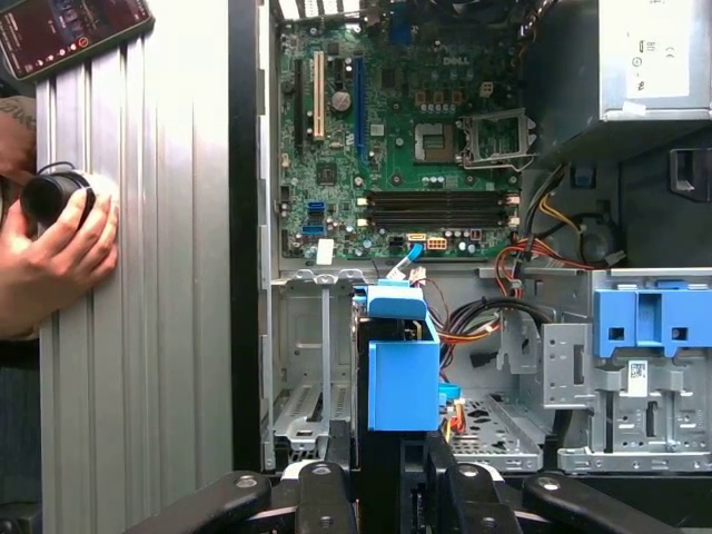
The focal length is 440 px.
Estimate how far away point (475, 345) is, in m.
0.464
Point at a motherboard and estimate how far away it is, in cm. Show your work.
Pixel: (406, 139)
Opposite edges: (281, 133), (530, 134)
Size in pixels = sqrt((530 - 281)^2 + (134 - 133)^2) = 249 px
True size ≈ 24.6 cm
Distance from the camera = focal length * true size / size in pixels = 440 * 24.6 / 249 = 43.5 cm
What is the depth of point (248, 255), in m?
0.296
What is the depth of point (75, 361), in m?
0.480
